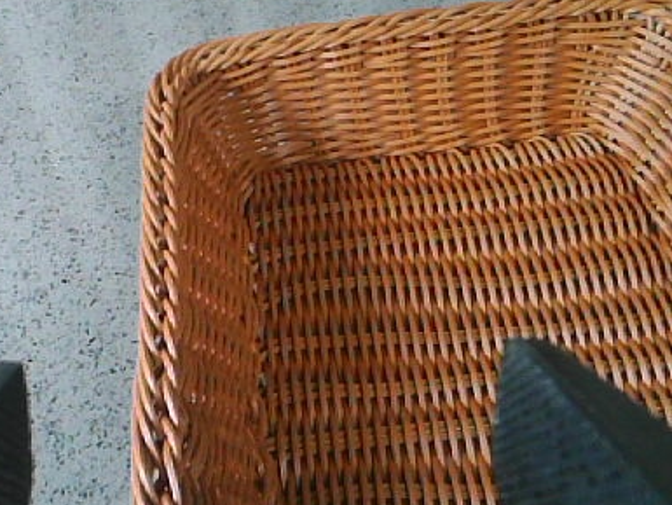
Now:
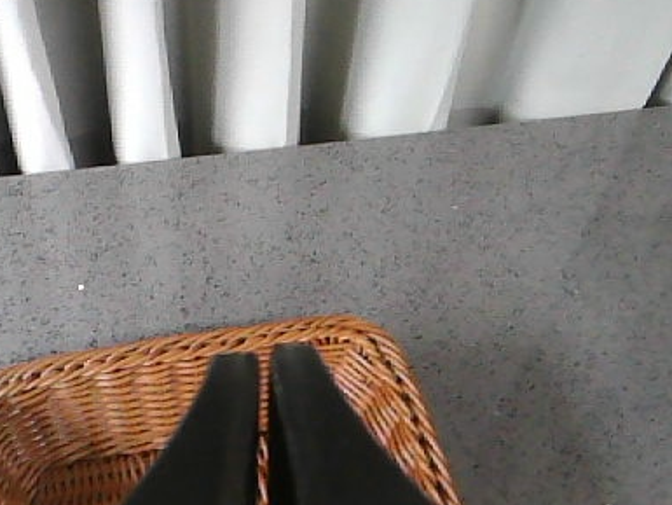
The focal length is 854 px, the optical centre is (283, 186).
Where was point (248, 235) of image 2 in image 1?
out of view
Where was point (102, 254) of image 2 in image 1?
out of view
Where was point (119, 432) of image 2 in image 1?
[345, 130]
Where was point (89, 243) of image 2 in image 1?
out of view
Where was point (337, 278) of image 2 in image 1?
hidden
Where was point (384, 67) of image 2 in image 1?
out of view
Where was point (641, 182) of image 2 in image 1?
out of view
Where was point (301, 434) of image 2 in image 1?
on the gripper
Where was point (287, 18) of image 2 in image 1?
out of view
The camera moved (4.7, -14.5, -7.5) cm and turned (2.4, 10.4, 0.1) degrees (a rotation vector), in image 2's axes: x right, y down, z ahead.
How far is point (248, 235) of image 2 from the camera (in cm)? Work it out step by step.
Same point in image 1: out of view, so can't triangulate
Depth ≈ 60.9 cm
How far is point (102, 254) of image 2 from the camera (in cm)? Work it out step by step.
Same point in image 1: out of view, so can't triangulate
Depth ≈ 59.2 cm
